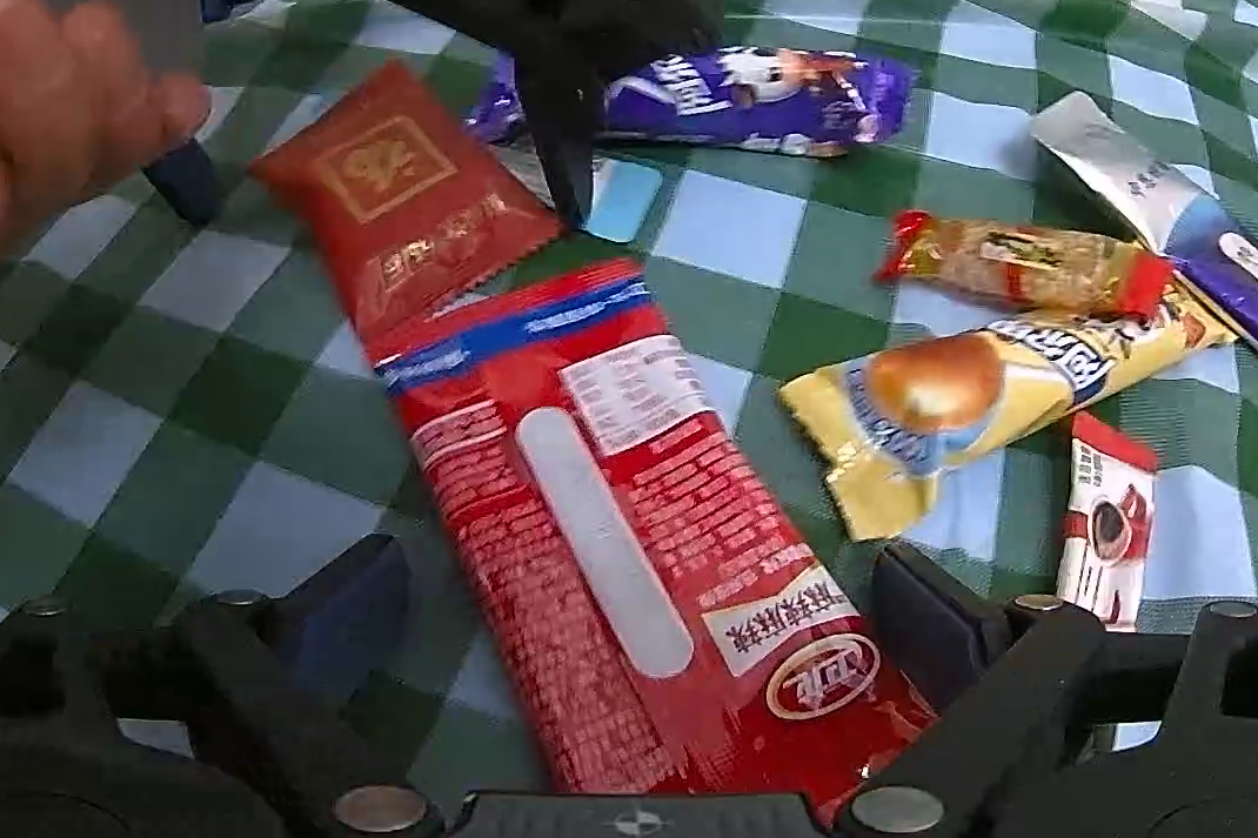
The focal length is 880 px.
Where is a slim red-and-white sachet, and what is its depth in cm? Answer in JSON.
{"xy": [1101, 525], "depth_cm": 15.6}
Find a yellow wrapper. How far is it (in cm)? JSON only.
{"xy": [977, 408], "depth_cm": 16.8}
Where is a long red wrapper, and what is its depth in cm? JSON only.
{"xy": [626, 549], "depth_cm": 15.4}
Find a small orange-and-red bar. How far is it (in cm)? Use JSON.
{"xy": [1024, 261], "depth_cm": 19.4}
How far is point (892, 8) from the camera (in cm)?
27.8
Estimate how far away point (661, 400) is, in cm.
17.4
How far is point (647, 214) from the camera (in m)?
0.218
